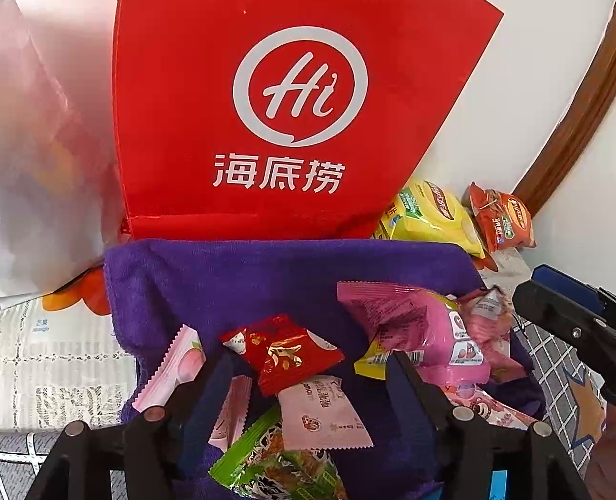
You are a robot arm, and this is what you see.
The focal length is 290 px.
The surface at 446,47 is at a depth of 147 mm.
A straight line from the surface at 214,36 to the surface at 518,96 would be 463 mm long.
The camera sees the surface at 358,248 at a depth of 261 mm.
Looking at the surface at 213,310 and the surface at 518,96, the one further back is the surface at 518,96.
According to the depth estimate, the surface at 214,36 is 120 mm from the camera.
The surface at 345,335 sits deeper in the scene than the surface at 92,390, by 88 mm.
